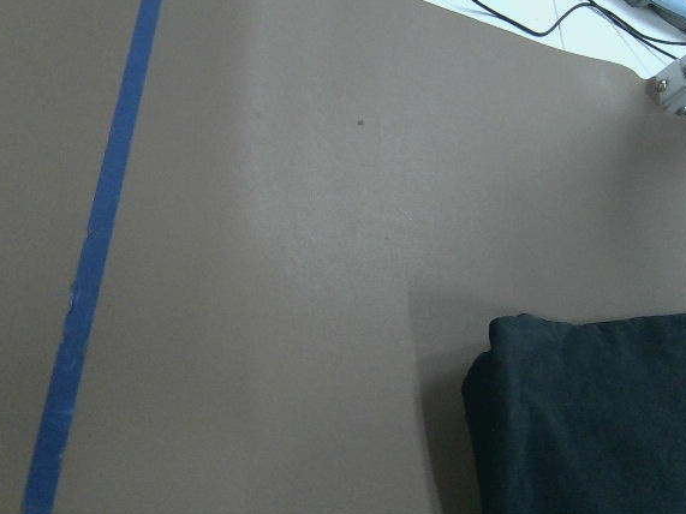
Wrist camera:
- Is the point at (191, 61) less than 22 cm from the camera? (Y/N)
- N
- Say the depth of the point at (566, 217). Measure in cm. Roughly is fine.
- approx. 35 cm
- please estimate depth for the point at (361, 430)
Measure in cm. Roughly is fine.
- approx. 25 cm
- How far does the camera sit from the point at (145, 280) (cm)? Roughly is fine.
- approx. 23 cm
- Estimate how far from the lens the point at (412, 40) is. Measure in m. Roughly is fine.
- approx. 0.36 m
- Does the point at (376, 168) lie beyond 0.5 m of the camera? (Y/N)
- N
